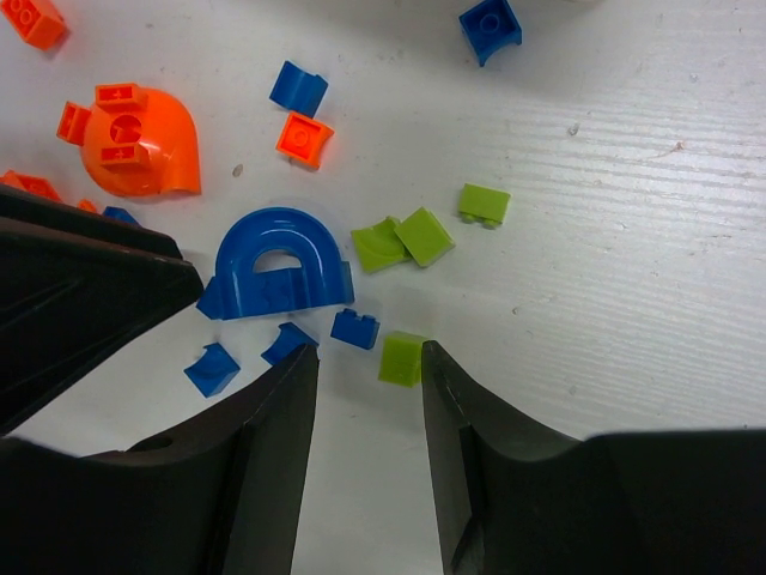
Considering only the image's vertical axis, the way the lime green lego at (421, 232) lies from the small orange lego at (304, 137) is down.
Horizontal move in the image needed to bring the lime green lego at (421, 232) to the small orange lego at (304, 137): left.
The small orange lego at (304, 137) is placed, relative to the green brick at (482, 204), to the left in this shot.
